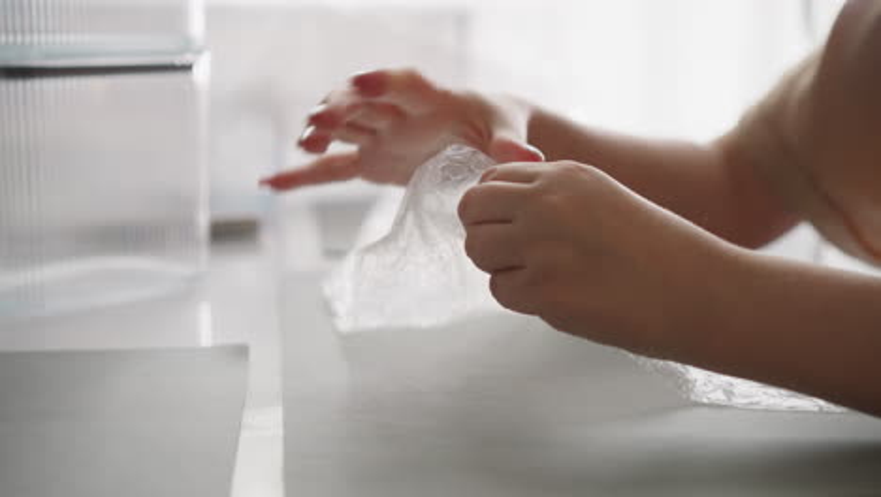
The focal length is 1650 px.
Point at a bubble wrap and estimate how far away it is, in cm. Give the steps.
Pixel: (460, 288)
Opposite edges: (369, 243), (840, 409)
Apparent size = sqrt((840 - 369)^2 + (409 - 243)^2) = 499 px
Real size ≈ 29.0 cm
Depth = focal length * real size / apparent size = 1650 * 29.0 / 499 = 95.9 cm
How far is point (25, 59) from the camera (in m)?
1.01
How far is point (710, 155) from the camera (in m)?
1.15
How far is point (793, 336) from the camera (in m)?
0.81
